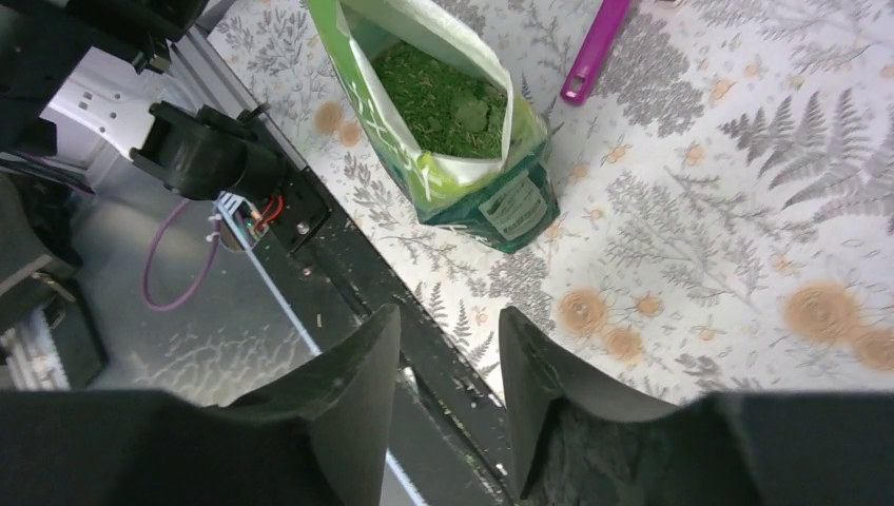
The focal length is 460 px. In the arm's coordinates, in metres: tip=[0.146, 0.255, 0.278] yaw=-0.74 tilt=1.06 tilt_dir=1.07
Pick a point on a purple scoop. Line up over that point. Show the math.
Purple scoop: pixel (600, 32)
Where the gripper would land: (574, 318)
Gap right in the picture ≈ 0.037 m
Gap up in the picture ≈ 0.243 m
Picture right, in the arm's axes = (cos(yaw), sin(yaw)) = (cos(-0.74), sin(-0.74)) = (0.738, -0.674)
Picture up, in the arm's axes = (-sin(yaw), cos(yaw)) = (0.674, 0.738)
Move = gap right × picture right + gap up × picture up = 0.037 × (0.738, -0.674) + 0.243 × (0.674, 0.738) = (0.191, 0.154) m
Target = tip + move = (0.146, 0.255) + (0.191, 0.154) = (0.337, 0.409) m
Distance to move = √(0.191² + 0.154²) = 0.245 m
Already lined up (within 0.02 m)? 0.245 ≥ 0.02, so no
